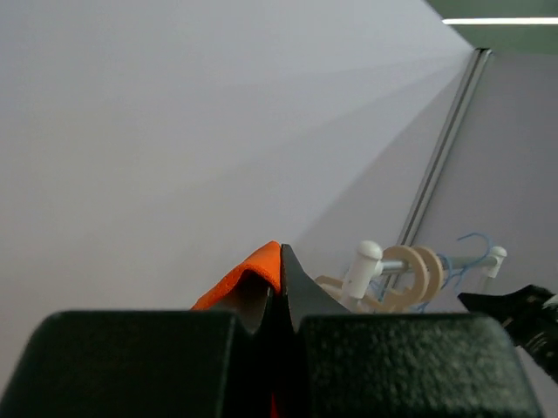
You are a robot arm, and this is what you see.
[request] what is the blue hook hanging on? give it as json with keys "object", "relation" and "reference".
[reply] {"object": "blue hook", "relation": "on", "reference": "rail"}
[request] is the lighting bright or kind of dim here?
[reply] it's kind of dim, with soft shadows across the pale wall.
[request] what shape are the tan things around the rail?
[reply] they're round, like rings.
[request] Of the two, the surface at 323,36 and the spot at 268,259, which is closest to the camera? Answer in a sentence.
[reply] The spot at 268,259 is closer.
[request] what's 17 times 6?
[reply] 102
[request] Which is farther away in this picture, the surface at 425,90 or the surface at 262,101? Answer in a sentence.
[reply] The farther one is the surface at 425,90.
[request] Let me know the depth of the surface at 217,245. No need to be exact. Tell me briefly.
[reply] 0.50 meters or so.
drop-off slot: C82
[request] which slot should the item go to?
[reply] slot C82
